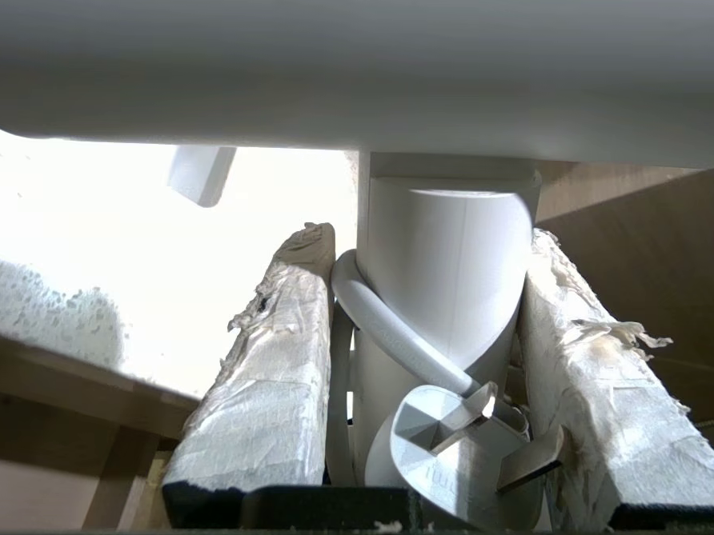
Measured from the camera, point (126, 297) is 34.6 cm away.
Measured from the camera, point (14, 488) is 73.0 cm away.
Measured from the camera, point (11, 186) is 30.2 cm away.
